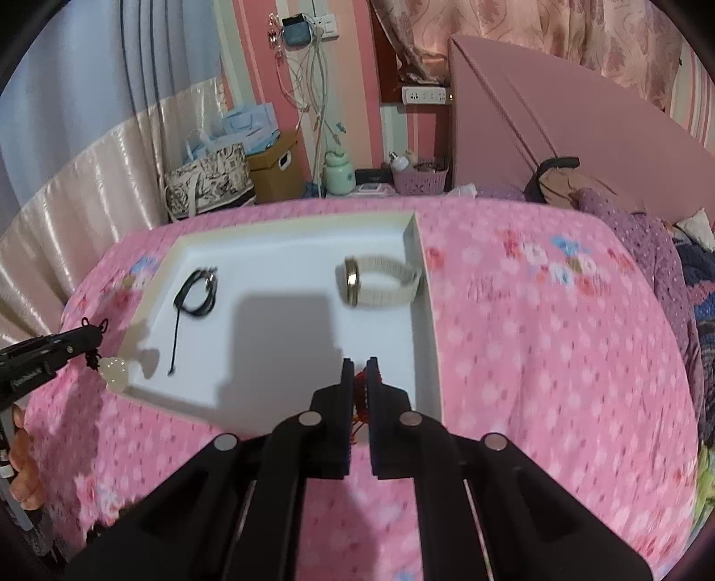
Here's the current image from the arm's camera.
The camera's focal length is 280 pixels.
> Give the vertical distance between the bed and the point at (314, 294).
Roughly 0 millimetres
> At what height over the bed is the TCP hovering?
Roughly 90 millimetres
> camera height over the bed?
Roughly 214 millimetres
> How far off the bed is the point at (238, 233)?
Roughly 19 millimetres
